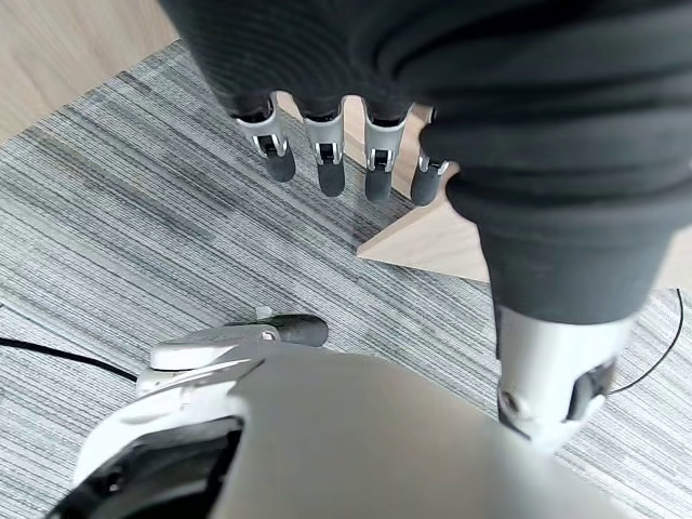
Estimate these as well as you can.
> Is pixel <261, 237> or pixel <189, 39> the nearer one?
pixel <189, 39>
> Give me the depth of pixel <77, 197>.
approximately 513 mm
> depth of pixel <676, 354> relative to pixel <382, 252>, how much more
approximately 189 mm
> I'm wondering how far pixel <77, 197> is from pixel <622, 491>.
approximately 1132 mm
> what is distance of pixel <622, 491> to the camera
approximately 694 mm
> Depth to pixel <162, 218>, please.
approximately 539 mm
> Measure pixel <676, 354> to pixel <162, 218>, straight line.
approximately 1083 mm
